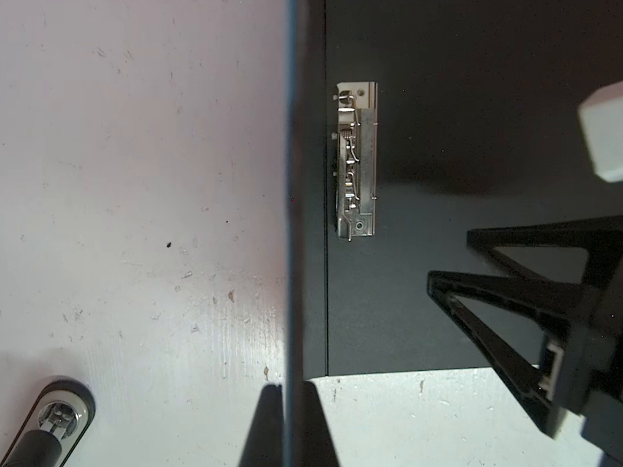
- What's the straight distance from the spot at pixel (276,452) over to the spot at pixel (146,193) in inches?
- ~8.9 inches
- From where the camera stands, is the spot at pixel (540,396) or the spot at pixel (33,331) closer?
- The spot at pixel (540,396)
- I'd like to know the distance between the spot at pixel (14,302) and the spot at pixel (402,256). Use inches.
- ~10.9 inches
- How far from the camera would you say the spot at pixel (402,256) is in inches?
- ~12.0 inches
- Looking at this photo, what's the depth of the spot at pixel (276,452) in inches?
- ~3.0 inches
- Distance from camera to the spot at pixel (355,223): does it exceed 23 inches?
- No
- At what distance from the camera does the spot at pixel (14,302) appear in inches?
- ~10.7 inches
